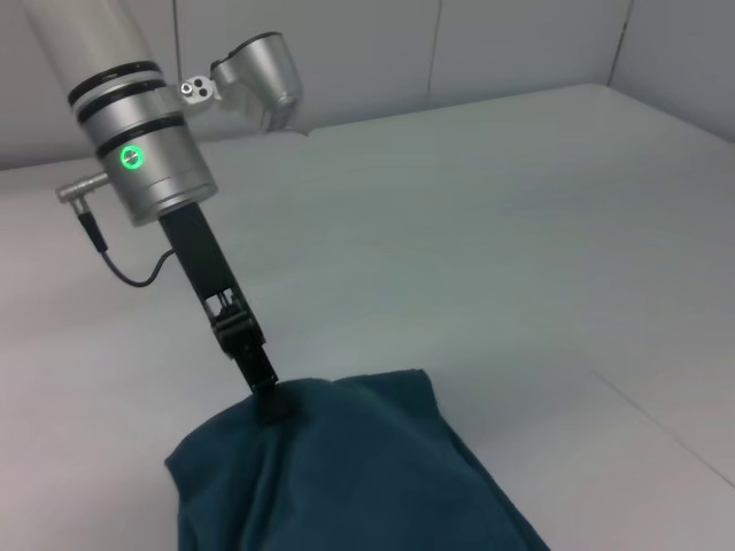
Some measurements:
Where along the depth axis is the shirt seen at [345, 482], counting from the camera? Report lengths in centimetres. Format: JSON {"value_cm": 43.8}
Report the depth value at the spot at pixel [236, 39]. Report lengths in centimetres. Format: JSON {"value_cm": 85.7}
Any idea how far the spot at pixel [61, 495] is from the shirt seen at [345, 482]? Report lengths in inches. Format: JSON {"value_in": 7.4}
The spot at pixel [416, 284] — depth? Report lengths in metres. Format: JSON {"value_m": 0.681}
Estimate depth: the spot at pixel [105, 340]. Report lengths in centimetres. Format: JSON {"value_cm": 58.4}
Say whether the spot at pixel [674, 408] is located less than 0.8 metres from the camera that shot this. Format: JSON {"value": true}
